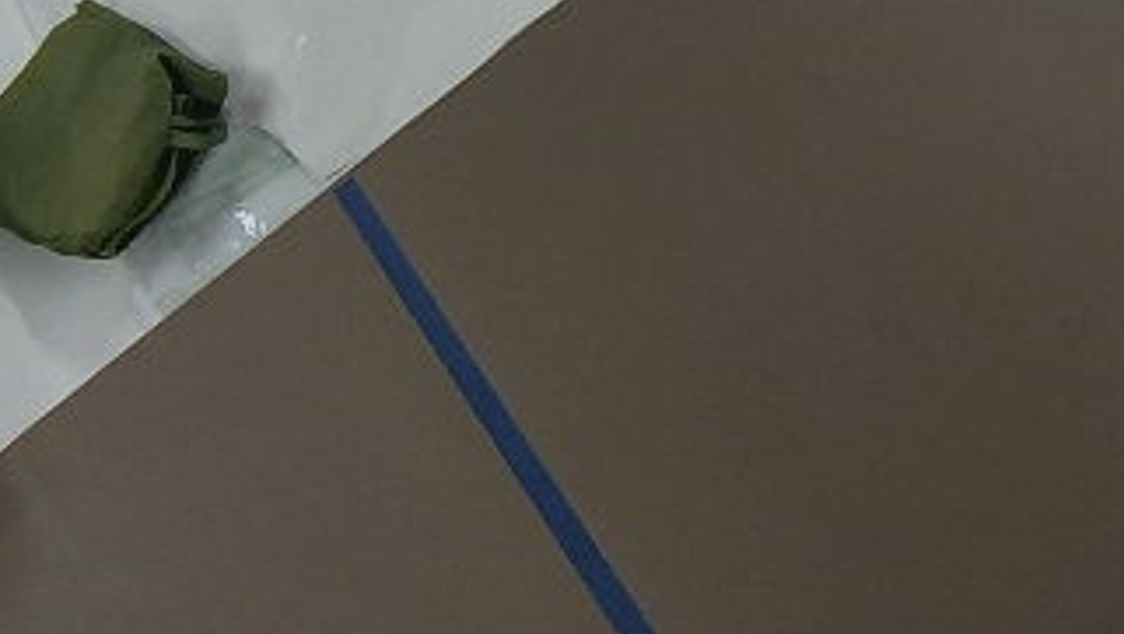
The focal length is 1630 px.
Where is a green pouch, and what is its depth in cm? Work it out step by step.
Pixel: (110, 117)
Endpoints: (16, 234), (168, 46)
Size in the image = sqrt((168 - 16)^2 + (234 - 46)^2) = 242 px
Actual size: about 11.3 cm
Depth = focal length * actual size / size in the image = 1630 * 11.3 / 242 = 76.1 cm
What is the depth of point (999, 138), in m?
0.553
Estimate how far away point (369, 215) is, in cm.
62.0
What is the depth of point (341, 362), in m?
0.595
